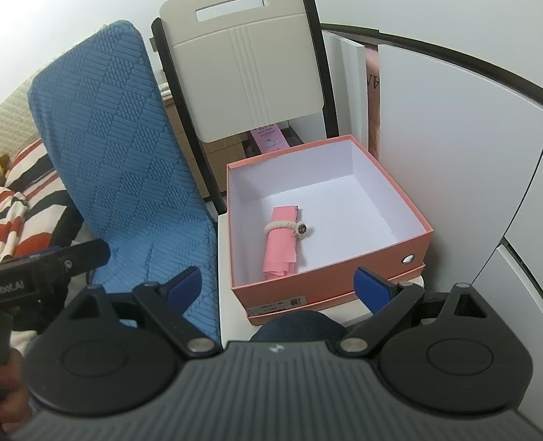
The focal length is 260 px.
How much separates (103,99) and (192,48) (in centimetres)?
23.2

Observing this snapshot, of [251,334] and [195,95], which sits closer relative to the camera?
[251,334]

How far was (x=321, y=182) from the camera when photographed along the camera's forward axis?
2.099ft

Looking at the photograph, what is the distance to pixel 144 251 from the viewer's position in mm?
628

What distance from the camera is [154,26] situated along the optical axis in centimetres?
37.8

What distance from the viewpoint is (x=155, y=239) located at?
647 millimetres

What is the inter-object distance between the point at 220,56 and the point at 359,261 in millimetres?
462

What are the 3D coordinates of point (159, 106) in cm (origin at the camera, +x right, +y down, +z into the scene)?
(-23.6, -23.8, 47.4)

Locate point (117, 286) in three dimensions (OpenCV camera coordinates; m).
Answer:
(-0.390, 0.169, 0.561)

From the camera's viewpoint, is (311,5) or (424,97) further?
(311,5)

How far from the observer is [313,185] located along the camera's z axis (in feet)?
2.09

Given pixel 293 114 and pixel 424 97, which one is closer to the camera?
pixel 424 97

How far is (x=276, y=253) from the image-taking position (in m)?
0.46

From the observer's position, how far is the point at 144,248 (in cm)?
63.5

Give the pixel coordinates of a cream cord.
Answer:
(280, 224)

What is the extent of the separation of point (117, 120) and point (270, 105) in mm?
349

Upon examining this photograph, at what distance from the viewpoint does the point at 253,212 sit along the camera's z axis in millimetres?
612

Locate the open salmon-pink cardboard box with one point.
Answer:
[411, 237]

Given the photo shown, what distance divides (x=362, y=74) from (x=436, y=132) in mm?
194
